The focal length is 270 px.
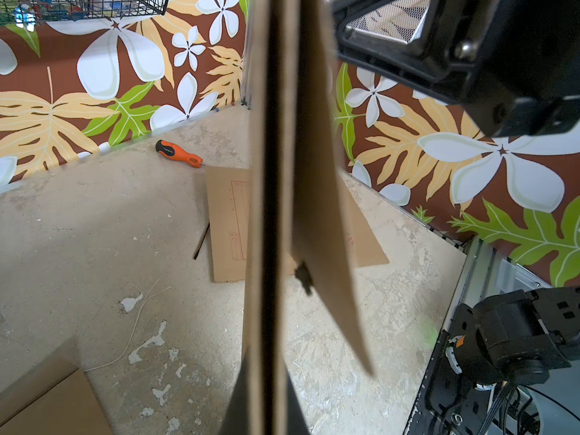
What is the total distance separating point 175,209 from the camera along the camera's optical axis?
0.502 meters

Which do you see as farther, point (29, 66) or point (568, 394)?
point (568, 394)

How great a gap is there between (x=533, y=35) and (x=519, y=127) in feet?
0.104

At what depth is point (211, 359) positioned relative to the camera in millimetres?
361

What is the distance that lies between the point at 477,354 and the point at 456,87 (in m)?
0.388

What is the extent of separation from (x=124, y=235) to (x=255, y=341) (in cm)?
46.9

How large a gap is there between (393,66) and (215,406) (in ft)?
1.235

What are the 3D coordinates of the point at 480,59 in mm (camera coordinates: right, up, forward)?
(81, 64, 121)

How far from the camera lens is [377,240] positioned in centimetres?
58.2

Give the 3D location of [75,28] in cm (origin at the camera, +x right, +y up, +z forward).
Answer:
(-37.9, 31.2, 42.7)

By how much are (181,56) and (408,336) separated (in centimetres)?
73.0

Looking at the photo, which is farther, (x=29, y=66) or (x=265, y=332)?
(x=29, y=66)

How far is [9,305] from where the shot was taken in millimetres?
335

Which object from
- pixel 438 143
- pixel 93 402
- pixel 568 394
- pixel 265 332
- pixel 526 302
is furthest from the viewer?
pixel 438 143

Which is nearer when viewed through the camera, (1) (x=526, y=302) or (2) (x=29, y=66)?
(1) (x=526, y=302)

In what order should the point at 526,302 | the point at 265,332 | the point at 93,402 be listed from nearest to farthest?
the point at 265,332, the point at 93,402, the point at 526,302

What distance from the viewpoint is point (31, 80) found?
418 mm

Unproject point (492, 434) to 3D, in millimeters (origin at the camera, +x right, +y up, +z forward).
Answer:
(271, -274, 400)

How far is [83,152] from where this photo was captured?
55.4 centimetres

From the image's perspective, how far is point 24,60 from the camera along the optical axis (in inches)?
15.58

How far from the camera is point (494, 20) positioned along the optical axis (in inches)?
4.33

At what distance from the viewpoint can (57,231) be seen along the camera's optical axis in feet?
1.366

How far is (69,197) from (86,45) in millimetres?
268
